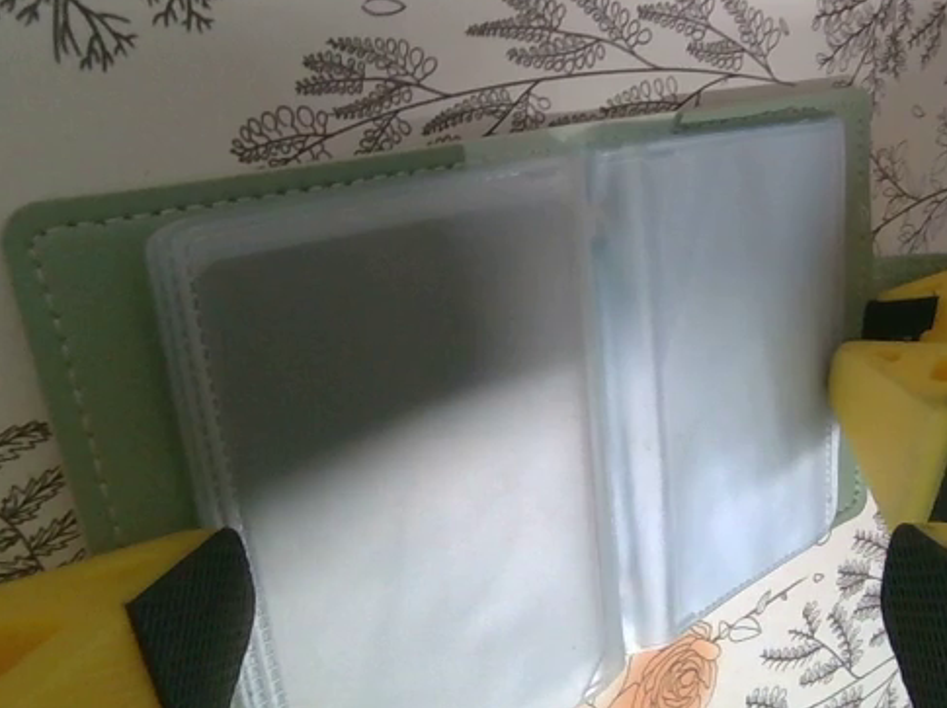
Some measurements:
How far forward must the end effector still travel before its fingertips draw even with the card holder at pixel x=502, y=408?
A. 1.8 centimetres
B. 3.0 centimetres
B. 3.0 centimetres
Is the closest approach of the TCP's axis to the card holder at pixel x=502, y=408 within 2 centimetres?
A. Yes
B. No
A. Yes
